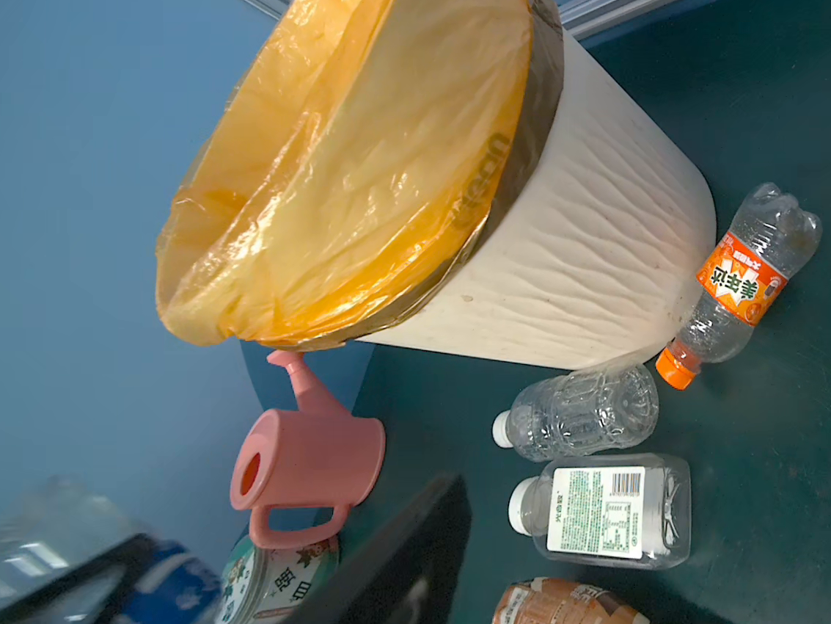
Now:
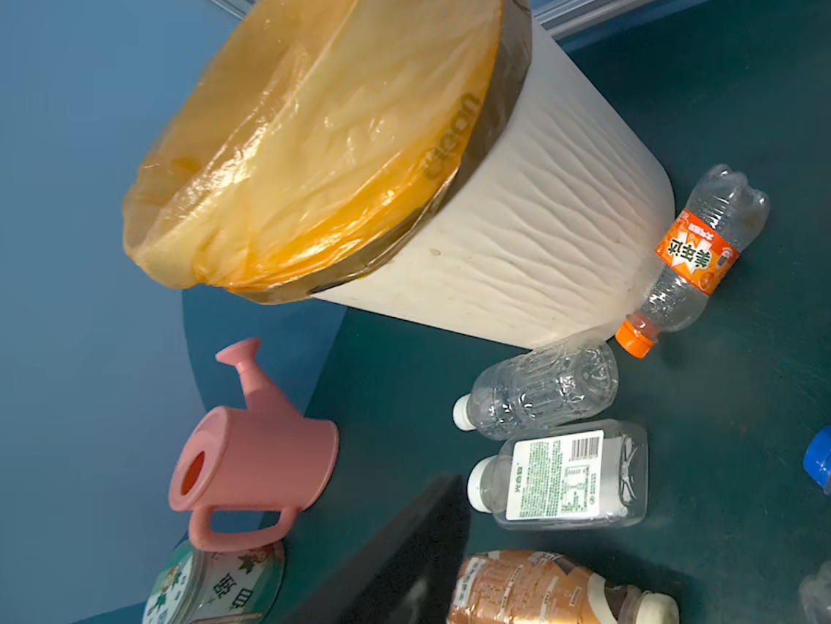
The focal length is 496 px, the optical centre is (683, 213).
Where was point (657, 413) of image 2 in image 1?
[699, 443]
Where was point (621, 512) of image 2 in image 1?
[664, 554]
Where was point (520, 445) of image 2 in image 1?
[560, 473]
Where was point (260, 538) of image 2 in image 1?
[314, 535]
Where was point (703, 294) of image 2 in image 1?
[748, 324]
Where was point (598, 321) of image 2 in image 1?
[637, 346]
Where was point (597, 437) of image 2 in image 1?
[638, 473]
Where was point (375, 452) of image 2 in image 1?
[419, 455]
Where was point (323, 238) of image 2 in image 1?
[350, 296]
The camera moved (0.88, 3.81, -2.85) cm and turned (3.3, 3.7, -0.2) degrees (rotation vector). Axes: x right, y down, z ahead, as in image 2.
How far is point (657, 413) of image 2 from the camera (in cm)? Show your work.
In image 1: (699, 443)
Lens distortion: small, but non-square pixels can throw off triangulation
Depth by eye ≈ 39.7 cm
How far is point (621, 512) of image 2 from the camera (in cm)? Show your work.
In image 1: (664, 554)
Lens distortion: small, but non-square pixels can throw off triangulation
Depth by eye ≈ 34.4 cm
